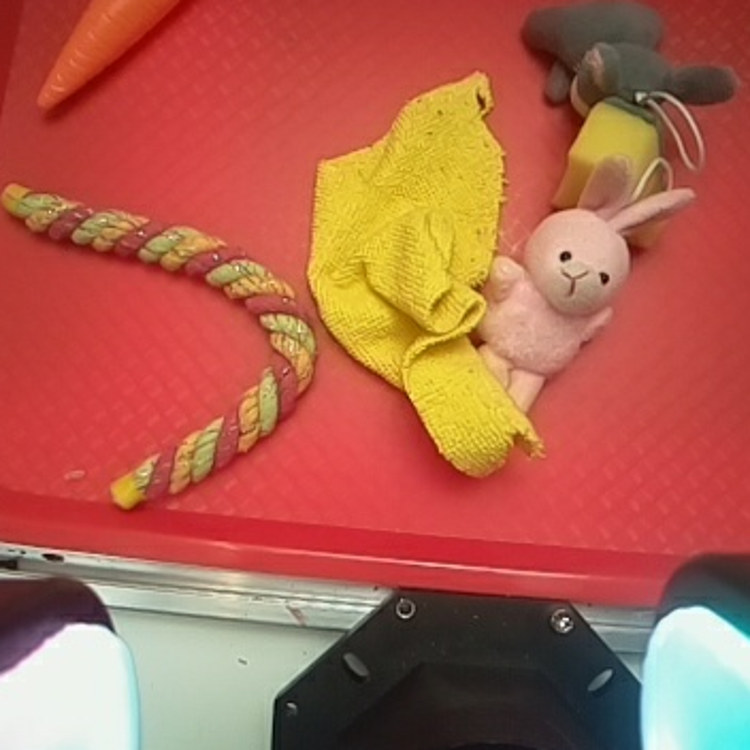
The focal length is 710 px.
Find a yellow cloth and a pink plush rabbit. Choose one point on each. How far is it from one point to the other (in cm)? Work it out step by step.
Yellow cloth: pixel (408, 207), depth: about 27.6 cm
Pink plush rabbit: pixel (544, 303), depth: about 26.3 cm
Offset across the image: about 6.4 cm
Depth offset = 27.6 - 26.3 = 1.3 cm
Total distance = sqrt(offset across the image^2 + depth offset^2) = sqrt(6.4^2 + 1.3^2) = 6.5 cm
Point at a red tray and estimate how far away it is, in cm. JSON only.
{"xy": [734, 416], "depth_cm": 28.2}
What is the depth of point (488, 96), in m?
0.290
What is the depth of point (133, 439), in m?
0.291
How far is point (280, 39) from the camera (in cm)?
30.4
